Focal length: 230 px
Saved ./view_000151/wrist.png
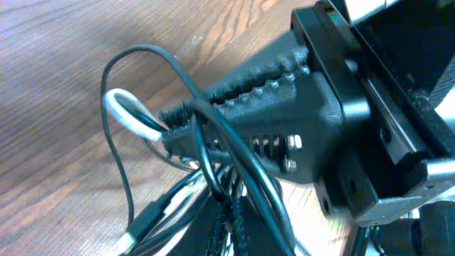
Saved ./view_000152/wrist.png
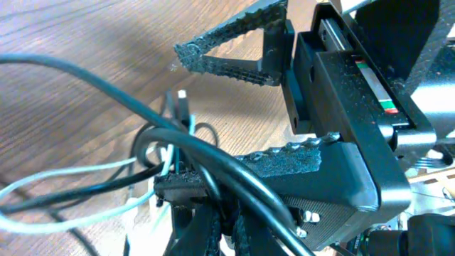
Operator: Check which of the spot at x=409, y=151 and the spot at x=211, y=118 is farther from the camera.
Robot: The spot at x=211, y=118.
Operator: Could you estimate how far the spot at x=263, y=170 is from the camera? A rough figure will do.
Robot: 3 in.
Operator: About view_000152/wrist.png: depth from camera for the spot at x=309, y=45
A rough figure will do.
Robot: 5 in.
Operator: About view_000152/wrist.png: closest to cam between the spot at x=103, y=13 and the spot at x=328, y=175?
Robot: The spot at x=328, y=175.
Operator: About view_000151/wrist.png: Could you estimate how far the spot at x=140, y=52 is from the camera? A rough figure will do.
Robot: 14 in.
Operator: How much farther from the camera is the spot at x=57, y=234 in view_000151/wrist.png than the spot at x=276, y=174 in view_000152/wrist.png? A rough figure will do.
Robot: 7 in.
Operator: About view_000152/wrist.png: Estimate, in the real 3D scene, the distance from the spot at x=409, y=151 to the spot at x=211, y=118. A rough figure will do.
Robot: 13 in.
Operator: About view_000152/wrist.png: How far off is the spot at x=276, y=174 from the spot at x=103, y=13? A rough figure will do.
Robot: 17 in.
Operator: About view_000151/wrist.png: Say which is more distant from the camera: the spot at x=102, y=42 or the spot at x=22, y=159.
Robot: The spot at x=102, y=42.
